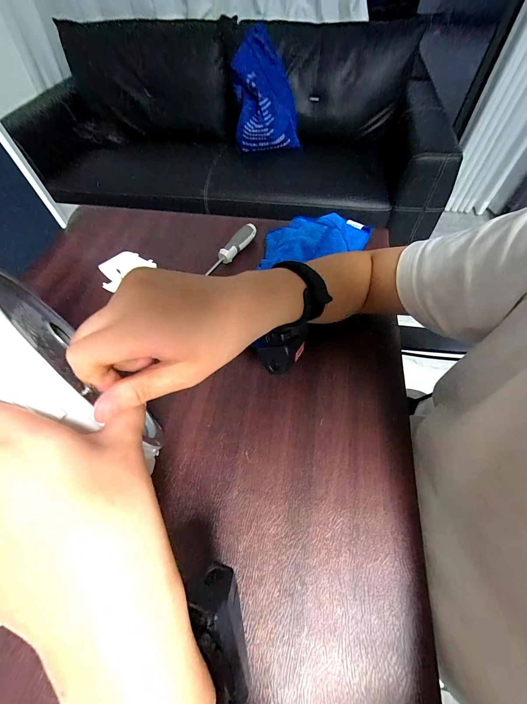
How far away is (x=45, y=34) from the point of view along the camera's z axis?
1.418 metres

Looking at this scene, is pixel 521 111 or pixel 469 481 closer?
pixel 469 481

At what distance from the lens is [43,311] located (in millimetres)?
266

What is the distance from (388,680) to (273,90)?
1644mm

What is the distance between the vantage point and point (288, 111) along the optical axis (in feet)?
4.058

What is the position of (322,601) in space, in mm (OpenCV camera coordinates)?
(51, 212, 240)

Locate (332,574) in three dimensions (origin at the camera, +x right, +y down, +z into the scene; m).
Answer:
(0.061, 0.197, 0.249)

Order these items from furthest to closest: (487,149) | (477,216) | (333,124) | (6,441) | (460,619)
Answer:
(477,216) → (487,149) → (333,124) → (460,619) → (6,441)

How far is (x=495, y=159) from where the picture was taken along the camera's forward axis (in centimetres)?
160.7

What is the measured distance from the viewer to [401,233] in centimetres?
122.2

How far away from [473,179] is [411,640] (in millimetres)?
2209

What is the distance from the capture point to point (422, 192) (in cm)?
110.1

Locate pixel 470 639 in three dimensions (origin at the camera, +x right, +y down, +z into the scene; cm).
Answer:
(15.7, 21.8, 21.4)

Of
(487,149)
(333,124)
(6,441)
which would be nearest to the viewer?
(6,441)

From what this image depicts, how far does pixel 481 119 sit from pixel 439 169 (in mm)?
843

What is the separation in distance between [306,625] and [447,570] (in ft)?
0.426

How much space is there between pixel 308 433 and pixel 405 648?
7.14 inches

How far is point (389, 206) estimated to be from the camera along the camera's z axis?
115.4 centimetres

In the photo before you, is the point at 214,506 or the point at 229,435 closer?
the point at 214,506

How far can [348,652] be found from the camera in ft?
0.735

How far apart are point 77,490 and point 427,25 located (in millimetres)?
2237

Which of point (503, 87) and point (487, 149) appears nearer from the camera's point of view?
point (503, 87)

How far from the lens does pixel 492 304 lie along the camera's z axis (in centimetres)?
23.6
